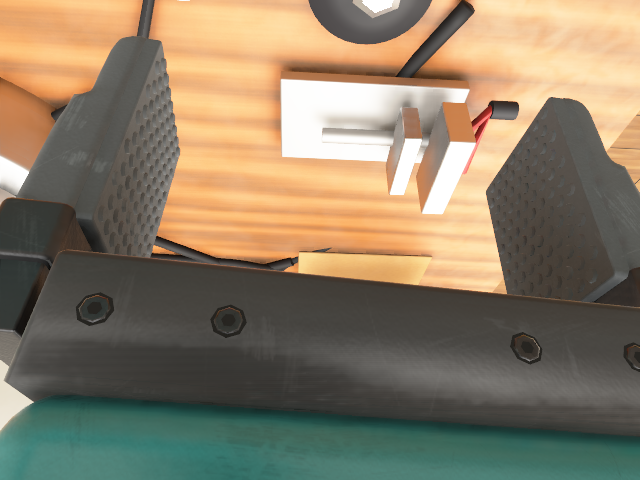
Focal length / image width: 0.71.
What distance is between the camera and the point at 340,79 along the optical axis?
0.457 meters

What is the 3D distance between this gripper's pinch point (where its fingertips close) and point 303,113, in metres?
0.376

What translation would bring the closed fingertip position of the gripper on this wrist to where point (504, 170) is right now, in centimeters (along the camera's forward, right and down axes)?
(0.7, 4.6, 1.1)

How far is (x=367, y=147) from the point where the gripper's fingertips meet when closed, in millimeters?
411

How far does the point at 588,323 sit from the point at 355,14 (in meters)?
0.384

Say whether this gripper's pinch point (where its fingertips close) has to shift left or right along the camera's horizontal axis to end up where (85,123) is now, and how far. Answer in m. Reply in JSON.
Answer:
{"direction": "left", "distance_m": 0.053}

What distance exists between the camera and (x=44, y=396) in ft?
0.197

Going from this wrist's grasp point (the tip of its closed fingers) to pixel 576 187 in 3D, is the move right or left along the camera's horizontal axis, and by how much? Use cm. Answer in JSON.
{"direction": "right", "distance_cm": 4.8}

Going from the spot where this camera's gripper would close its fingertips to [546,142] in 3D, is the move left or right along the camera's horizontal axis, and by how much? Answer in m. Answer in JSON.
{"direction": "right", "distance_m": 0.049}

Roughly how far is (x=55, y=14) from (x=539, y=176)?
18.26 inches

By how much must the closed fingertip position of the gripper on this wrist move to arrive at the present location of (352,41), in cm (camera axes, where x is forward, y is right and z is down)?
(30.1, 2.2, -15.3)

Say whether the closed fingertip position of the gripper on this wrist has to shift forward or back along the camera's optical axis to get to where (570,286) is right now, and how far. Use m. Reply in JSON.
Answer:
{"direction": "back", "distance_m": 0.028}

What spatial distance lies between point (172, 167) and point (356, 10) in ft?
1.059

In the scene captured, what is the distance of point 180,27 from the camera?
43.0cm

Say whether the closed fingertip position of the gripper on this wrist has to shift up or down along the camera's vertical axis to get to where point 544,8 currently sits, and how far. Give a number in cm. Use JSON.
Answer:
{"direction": "up", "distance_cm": 17.6}

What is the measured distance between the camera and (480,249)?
74.9 centimetres

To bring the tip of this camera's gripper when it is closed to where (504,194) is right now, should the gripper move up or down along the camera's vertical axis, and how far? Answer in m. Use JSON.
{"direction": "down", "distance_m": 0.018}

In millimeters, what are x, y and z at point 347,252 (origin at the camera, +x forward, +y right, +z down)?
(759, 45, 21)

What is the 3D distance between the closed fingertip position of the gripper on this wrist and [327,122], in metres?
0.383

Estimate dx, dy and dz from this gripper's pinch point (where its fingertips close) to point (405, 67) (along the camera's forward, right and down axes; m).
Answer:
(0.334, 0.077, -0.141)
